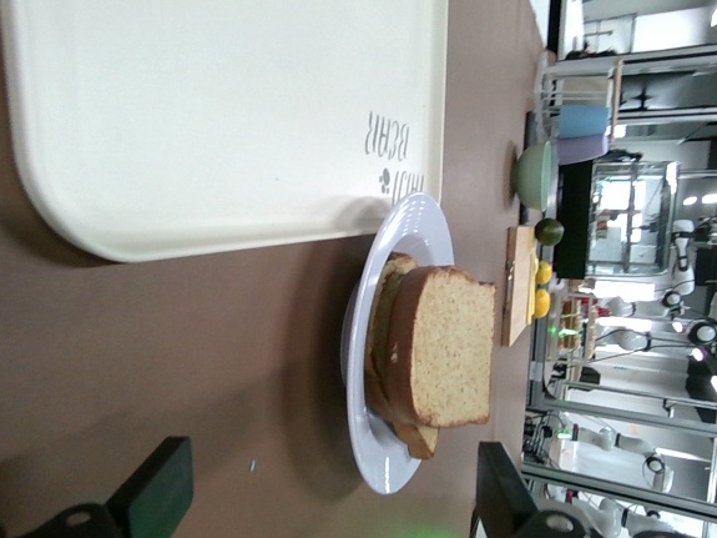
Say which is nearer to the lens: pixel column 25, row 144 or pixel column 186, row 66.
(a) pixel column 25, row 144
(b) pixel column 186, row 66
a
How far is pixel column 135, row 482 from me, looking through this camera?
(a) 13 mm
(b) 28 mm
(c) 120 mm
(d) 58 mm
c
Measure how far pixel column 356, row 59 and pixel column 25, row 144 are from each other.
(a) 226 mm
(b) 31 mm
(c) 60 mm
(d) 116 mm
a
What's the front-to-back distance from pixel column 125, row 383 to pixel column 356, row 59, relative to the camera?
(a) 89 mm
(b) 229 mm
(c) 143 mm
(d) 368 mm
c
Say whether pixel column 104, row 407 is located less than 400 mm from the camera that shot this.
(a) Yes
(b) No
a
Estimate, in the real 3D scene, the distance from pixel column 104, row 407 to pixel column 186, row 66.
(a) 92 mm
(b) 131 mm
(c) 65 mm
b
